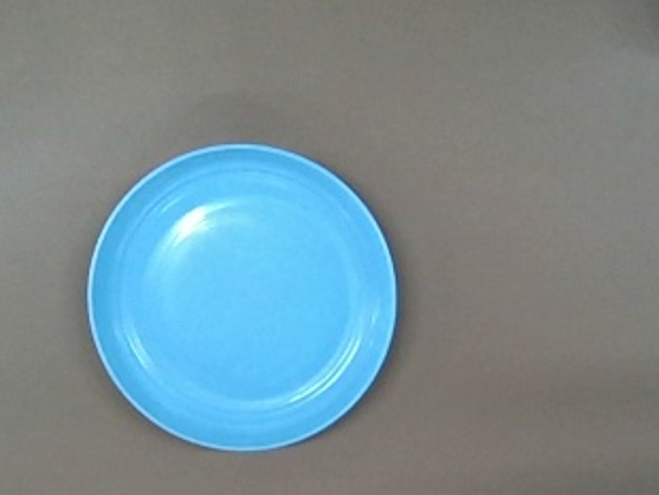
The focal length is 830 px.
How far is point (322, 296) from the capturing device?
55.1cm

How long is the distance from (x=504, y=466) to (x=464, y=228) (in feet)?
0.548

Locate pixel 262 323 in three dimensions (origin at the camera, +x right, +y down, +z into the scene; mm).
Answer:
(-45, 52, 552)

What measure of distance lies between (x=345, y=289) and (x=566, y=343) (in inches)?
6.10

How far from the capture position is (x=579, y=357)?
1.827 feet

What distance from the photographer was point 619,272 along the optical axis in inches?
21.88

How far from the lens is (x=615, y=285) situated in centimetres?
55.6

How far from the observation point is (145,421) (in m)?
0.558

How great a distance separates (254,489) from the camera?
1.835 ft

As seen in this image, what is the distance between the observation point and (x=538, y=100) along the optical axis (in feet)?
1.815

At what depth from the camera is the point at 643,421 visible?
1.831ft

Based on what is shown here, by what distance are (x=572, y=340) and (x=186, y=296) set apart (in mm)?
263

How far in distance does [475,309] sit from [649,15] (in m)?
0.219

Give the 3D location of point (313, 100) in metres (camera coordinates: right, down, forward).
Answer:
(-0.011, -0.094, 0.554)

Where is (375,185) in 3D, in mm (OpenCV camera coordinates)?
(30, -39, 555)

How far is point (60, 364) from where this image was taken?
0.557m

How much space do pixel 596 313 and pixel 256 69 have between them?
0.914 ft

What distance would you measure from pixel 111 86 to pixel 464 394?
1.023 ft
